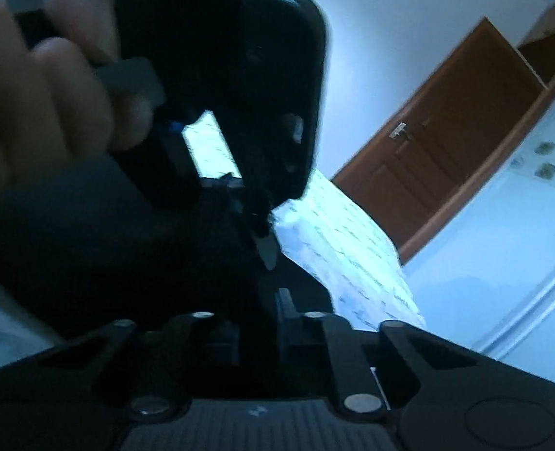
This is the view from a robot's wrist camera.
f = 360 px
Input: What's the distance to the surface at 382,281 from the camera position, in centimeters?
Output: Somewhere near 53.5 cm.
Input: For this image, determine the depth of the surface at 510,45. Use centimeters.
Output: About 198.5 cm.
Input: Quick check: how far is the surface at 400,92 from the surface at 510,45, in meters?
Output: roughly 0.970 m
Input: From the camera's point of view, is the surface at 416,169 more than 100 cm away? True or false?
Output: true
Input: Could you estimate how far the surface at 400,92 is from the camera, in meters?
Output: The depth is 2.354 m.
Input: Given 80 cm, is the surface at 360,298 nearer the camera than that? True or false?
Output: true
